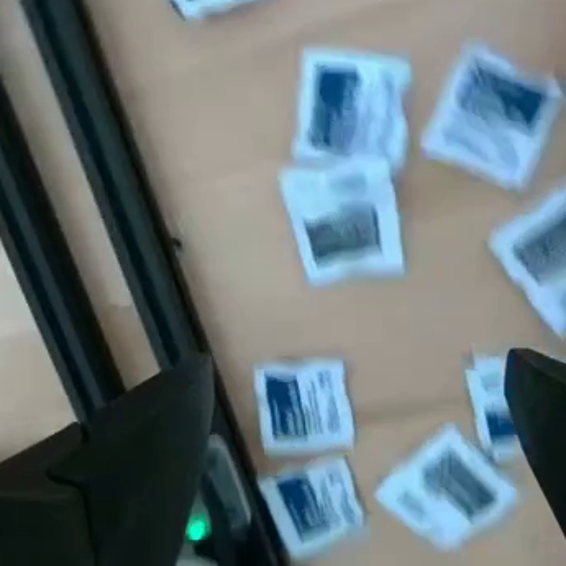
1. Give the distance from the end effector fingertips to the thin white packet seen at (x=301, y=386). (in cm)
15.8cm
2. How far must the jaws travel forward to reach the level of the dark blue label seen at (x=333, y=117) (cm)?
14.3cm
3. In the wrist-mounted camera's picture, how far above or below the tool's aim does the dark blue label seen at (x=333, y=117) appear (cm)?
up 4.1cm
